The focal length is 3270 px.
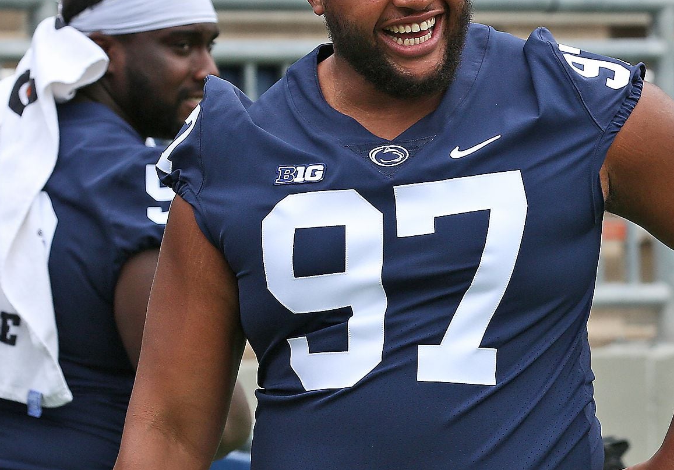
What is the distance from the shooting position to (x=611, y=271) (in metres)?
12.9

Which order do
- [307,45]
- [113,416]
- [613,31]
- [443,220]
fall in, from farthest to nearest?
[613,31], [307,45], [113,416], [443,220]

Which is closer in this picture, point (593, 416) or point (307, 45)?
point (593, 416)

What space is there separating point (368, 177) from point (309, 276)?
0.15 meters

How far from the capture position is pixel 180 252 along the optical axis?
4.37m

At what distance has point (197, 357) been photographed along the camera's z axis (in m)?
4.41

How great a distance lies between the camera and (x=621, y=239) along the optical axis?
1190 cm

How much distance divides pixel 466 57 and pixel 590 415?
505mm

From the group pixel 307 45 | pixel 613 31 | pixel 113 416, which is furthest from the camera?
pixel 613 31

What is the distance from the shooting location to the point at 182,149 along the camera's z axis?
434cm

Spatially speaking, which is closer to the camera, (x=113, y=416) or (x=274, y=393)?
(x=274, y=393)

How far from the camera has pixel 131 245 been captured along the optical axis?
5.28m

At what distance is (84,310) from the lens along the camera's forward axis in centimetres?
542

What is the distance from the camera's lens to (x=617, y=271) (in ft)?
42.5

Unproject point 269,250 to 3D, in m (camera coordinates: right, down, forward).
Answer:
(-0.09, 0.02, 4.16)

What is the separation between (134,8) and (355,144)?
1959 mm

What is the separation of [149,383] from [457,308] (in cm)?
54

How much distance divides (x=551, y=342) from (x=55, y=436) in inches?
59.5

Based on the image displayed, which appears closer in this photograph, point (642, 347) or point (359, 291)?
point (359, 291)

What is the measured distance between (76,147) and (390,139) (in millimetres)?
1475

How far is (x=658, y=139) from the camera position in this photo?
422 centimetres

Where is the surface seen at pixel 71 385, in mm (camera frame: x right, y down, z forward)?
(-445, 253, 5498)

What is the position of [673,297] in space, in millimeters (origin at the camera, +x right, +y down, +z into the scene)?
(1033, 191, 10041)
